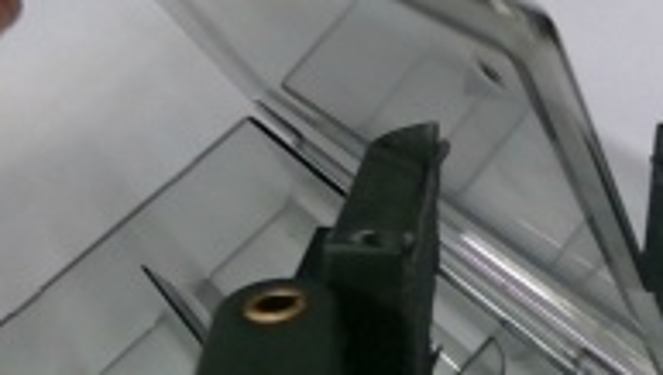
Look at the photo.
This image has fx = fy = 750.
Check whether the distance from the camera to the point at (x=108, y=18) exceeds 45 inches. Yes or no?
no
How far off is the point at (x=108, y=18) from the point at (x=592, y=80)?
approximately 29.6 centimetres
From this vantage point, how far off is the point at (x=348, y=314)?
approximately 7.2 centimetres
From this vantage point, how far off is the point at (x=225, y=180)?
approximately 27.6 centimetres
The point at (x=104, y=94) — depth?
approximately 40.7 centimetres
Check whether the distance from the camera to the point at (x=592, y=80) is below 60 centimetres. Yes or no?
yes
